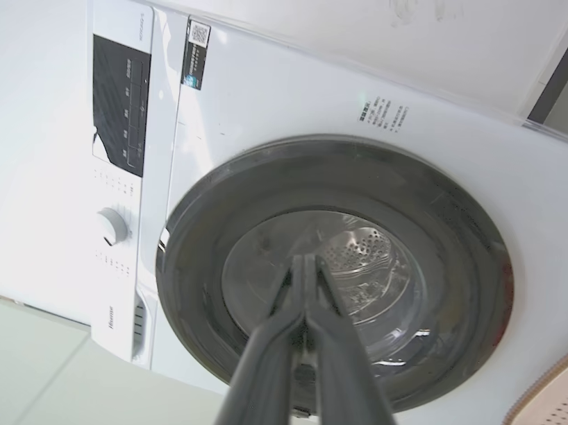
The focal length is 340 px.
true length of the dark control panel at x=121, y=105 (cm) ... 15.1
the white knob at x=112, y=226 camera distance (cm) ... 49.6
the dark control panel at x=121, y=105 range from camera (cm) ... 42.0
